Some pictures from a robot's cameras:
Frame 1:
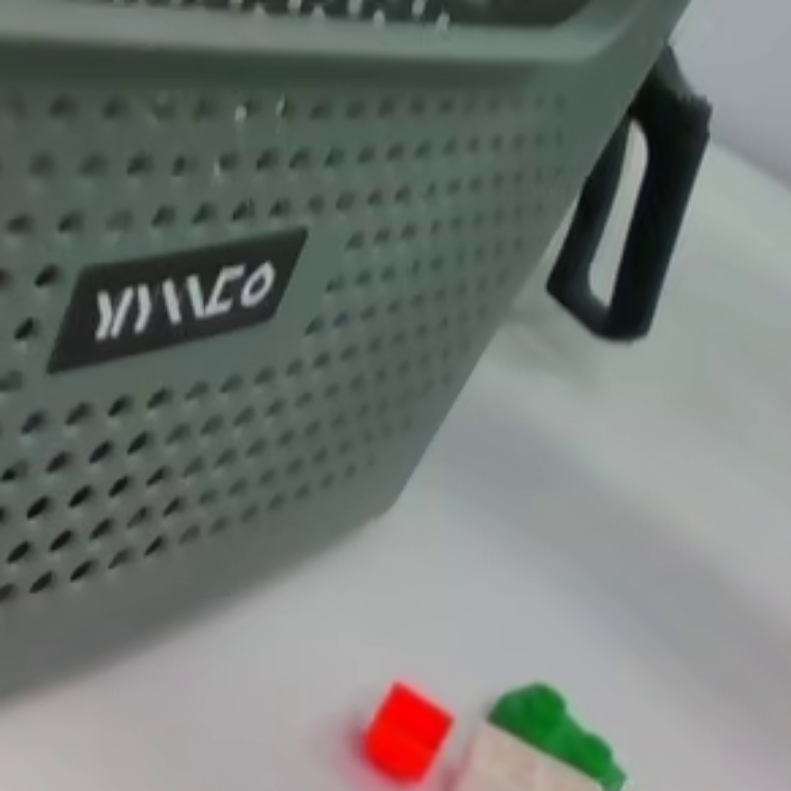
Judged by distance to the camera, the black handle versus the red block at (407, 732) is farther.
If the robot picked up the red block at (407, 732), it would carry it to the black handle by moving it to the right in the frame.
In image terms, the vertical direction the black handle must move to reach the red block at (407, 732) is down.
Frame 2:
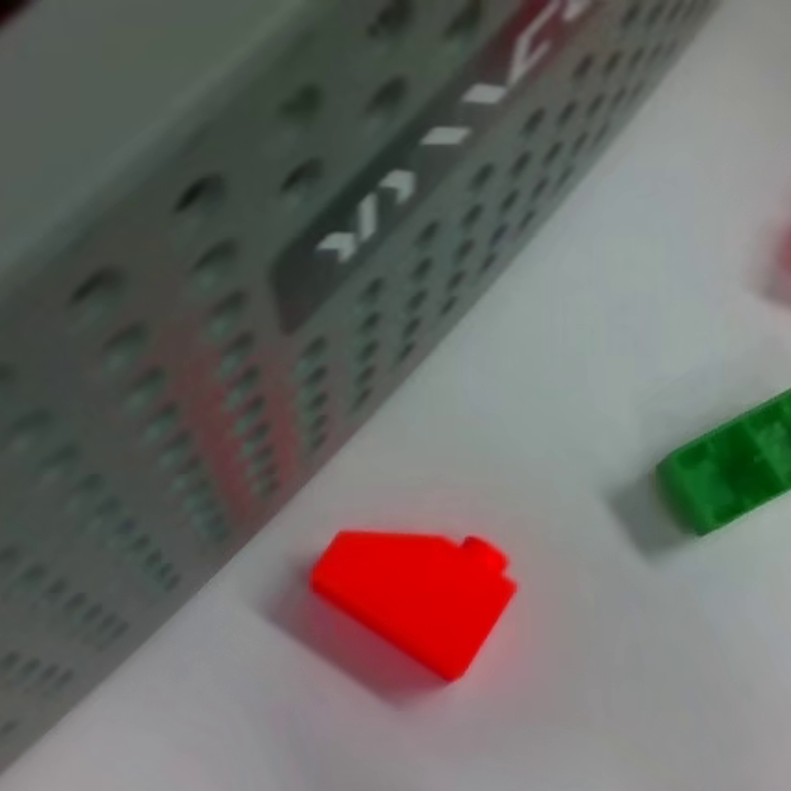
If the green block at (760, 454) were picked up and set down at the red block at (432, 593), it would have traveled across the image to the left.
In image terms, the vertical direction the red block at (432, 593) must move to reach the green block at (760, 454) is up.
